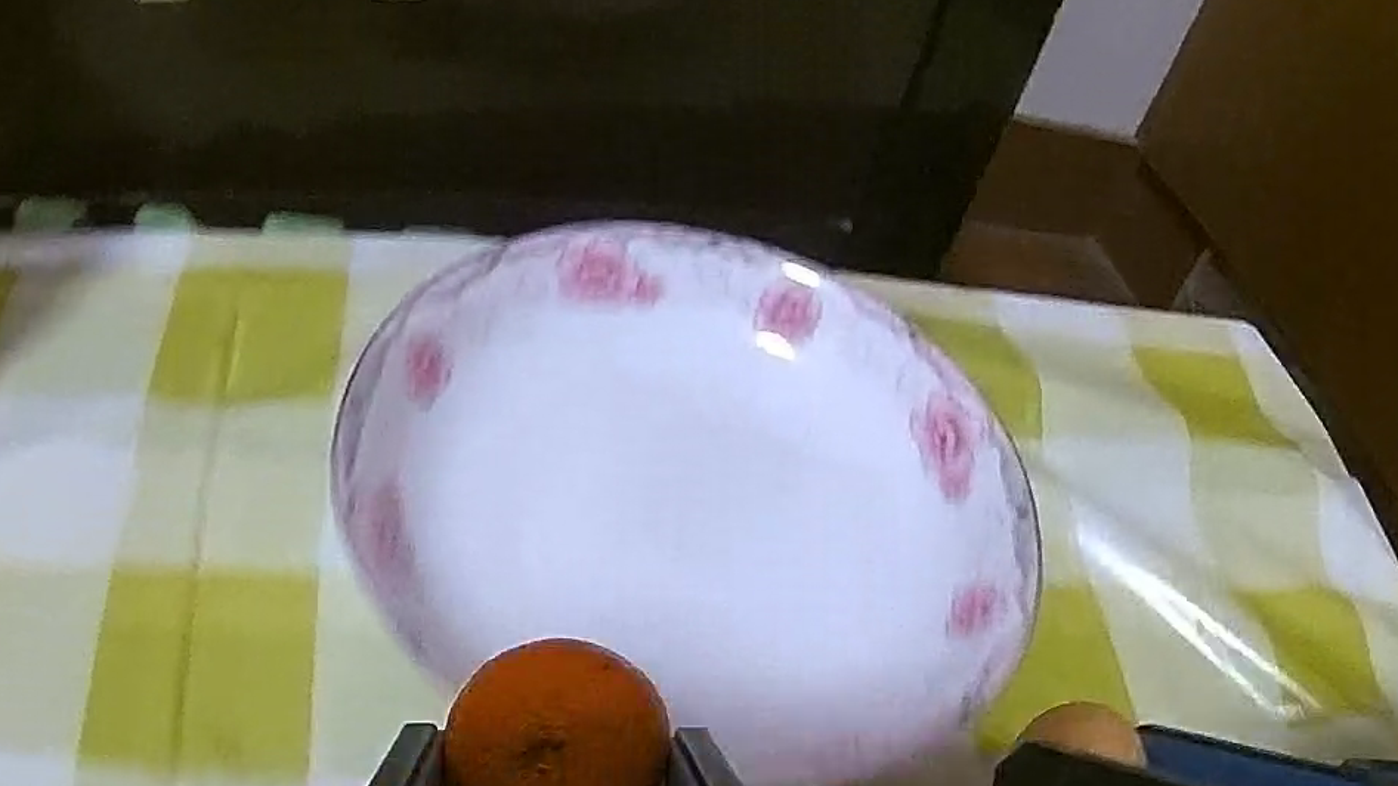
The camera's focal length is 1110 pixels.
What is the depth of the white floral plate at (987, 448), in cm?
28.0
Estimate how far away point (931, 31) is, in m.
0.36
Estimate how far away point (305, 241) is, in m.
0.35
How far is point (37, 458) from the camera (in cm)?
28.7
